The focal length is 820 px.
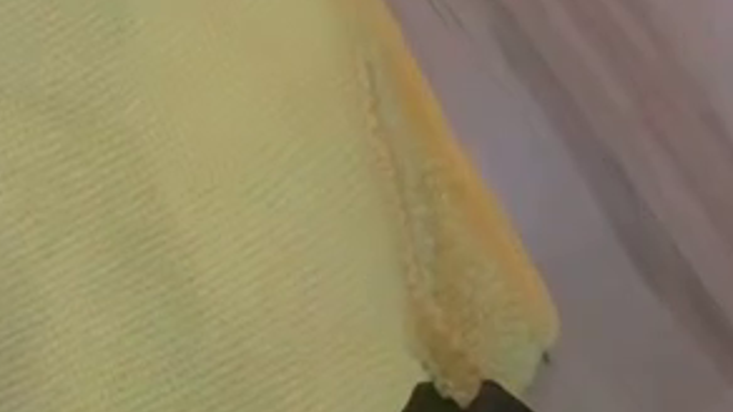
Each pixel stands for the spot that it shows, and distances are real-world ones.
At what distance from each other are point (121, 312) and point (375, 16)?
7.0 cm

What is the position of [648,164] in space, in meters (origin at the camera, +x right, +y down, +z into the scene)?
(0.050, -0.007, 0.146)

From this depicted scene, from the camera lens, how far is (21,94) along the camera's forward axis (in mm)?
152

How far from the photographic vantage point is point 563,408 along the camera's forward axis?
0.14m

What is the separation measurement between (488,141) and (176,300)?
6.2 cm

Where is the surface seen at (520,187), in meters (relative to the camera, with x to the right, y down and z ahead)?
(0.028, -0.003, 0.147)

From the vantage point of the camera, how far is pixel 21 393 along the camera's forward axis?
0.14 metres

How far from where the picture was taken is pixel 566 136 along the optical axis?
0.15 metres

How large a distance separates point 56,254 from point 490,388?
85 mm

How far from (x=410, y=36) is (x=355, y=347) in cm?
5.8

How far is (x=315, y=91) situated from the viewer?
14.7cm

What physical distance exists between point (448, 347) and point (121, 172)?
0.07 metres

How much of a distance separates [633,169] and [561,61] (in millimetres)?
23

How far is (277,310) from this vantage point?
0.458ft

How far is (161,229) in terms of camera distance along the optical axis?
14.5cm

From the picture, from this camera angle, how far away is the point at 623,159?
14.6 centimetres

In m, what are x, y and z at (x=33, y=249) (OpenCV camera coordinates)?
(-0.060, 0.008, 0.146)

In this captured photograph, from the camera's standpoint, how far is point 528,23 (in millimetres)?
152
